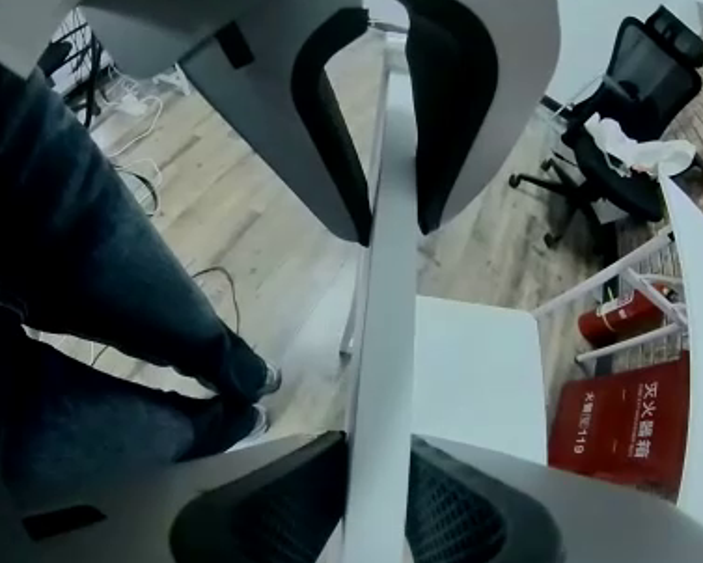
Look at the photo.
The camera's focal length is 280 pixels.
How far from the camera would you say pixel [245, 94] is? 0.073 metres
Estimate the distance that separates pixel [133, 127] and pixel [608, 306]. 2.562 metres
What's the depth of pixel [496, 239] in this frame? 1.191 metres
